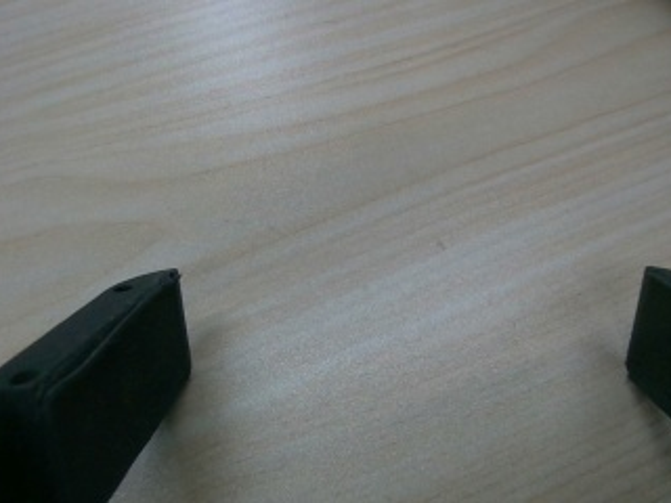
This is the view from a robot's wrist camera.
- excess range of the point at (552,128) relative to the point at (250,334): 22 mm
- the point at (391,359) distance from lens: 98 mm
- the point at (313,445) to the point at (437,227) dist: 58 mm
- measured distance the point at (391,359) to the point at (250,334): 32 mm
- the point at (126,170) depth: 125 mm
- depth to the point at (313,445): 92 mm
- foreground pick, the point at (359,36) vs the point at (437,227): The point at (437,227)
